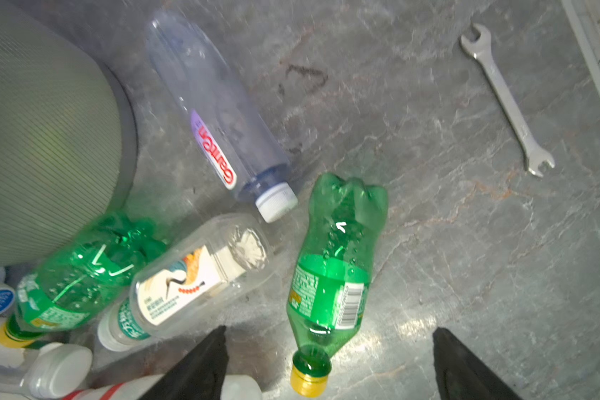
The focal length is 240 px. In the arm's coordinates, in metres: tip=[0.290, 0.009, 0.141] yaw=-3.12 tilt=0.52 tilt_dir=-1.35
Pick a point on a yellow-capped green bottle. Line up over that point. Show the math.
Yellow-capped green bottle: at (334, 272)
Where the gripper would land: (347, 290)
Offset right in the picture ~ -0.009 m
Offset up in the picture ~ 0.011 m
Picture right, in the arm's axes = (cos(yaw), sin(yaw)) = (cos(-3.12), sin(-3.12)) = (-1.000, -0.022)
Picture up, in the arm's axes = (-sin(yaw), cos(yaw)) = (0.022, -1.000)
Move = offset right * picture right + offset up * picture up = -0.009 * (-1.000, -0.022) + 0.011 * (0.022, -1.000) = (0.009, -0.011) m
New position = tip + move = (0.290, 0.009) + (0.009, -0.011) = (0.299, -0.002) m
Distance to move = sqrt(0.009**2 + (-0.011)**2) = 0.014 m
Lined up before the move (within 0.02 m)? 0.014 < 0.02, so yes
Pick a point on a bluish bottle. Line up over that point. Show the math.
Bluish bottle: at (216, 111)
Where the gripper would land: (347, 290)
Offset right in the picture ~ -0.102 m
Offset up in the picture ~ 0.124 m
Picture right, in the arm's axes = (cos(yaw), sin(yaw)) = (cos(-3.12), sin(-3.12)) = (-1.000, -0.022)
Picture up, in the arm's axes = (-sin(yaw), cos(yaw)) = (0.022, -1.000)
Move = offset right * picture right + offset up * picture up = -0.102 * (-1.000, -0.022) + 0.124 * (0.022, -1.000) = (0.105, -0.122) m
New position = tip + move = (0.290, 0.009) + (0.105, -0.122) = (0.395, -0.113) m
Distance to move = sqrt(0.105**2 + (-0.122)**2) = 0.161 m
Lined up before the move (within 0.02 m)? 0.161 >= 0.02, so no
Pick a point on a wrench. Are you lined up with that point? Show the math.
Wrench: at (506, 99)
Where the gripper would land: (347, 290)
Offset right in the picture ~ 0.138 m
Offset up in the picture ~ 0.146 m
Picture right, in the arm's axes = (cos(yaw), sin(yaw)) = (cos(-3.12), sin(-3.12)) = (-1.000, -0.022)
Picture up, in the arm's axes = (-sin(yaw), cos(yaw)) = (0.022, -1.000)
Move = offset right * picture right + offset up * picture up = 0.138 * (-1.000, -0.022) + 0.146 * (0.022, -1.000) = (-0.135, -0.149) m
New position = tip + move = (0.290, 0.009) + (-0.135, -0.149) = (0.155, -0.140) m
Distance to move = sqrt((-0.135)**2 + (-0.149)**2) = 0.201 m
Lined up (within 0.02 m)? 0.201 >= 0.02, so no
